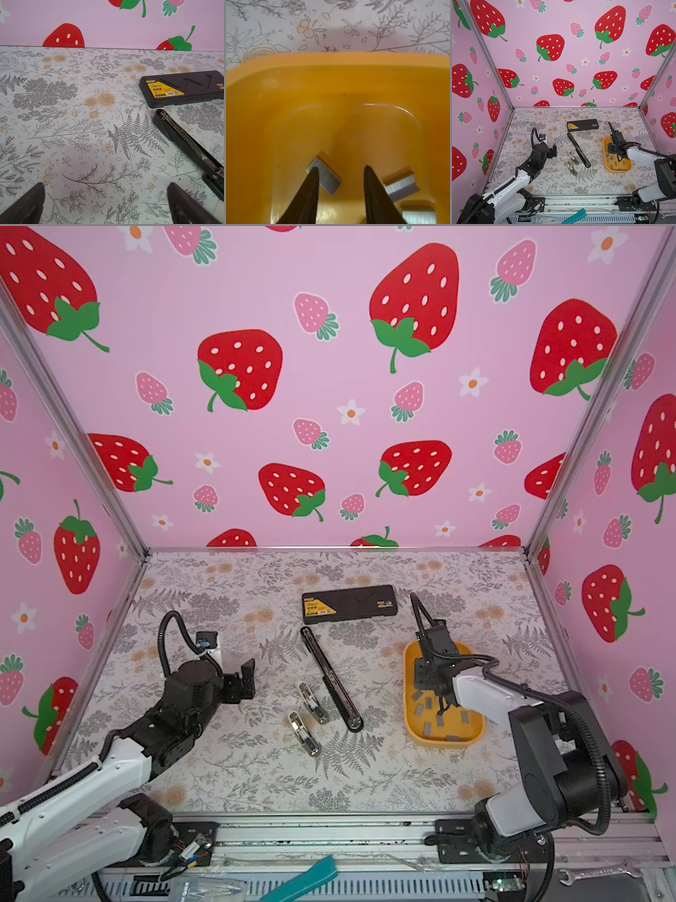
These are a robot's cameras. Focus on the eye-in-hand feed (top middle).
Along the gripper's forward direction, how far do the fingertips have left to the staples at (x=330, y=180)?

0.9 cm

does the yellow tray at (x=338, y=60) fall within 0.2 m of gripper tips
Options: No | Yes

Yes

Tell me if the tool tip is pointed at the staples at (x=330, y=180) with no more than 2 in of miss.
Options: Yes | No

Yes

